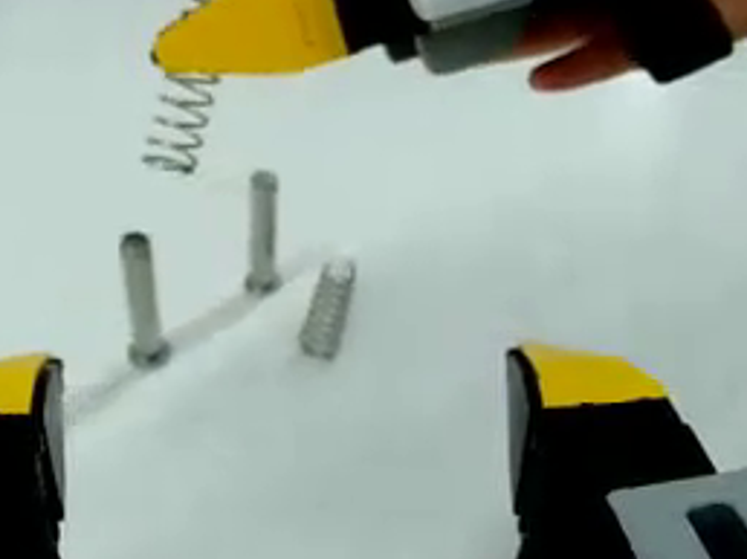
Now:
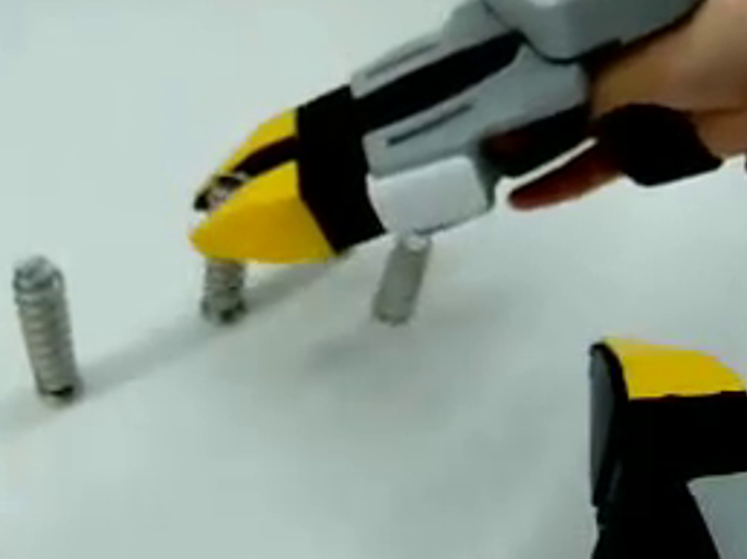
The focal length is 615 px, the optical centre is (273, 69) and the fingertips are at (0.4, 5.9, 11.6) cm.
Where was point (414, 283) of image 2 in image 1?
[340, 314]
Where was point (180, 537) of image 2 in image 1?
out of view
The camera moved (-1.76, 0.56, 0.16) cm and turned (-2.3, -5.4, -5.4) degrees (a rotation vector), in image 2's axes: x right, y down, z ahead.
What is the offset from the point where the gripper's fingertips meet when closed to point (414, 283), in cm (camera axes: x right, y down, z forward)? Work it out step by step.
In image 1: (340, 314)
Lens distortion: too large to triangulate
Depth by eye ≈ 23.7 cm
Right of the camera ≈ 5.8 cm
Down from the camera ≈ 8.8 cm
Offset = (right, down, depth) − fingertips = (5.8, 8.8, 23.7) − (0.4, 5.9, 11.6) = (5.4, 2.9, 12.1) cm
Is that point where the fingertips would close? no
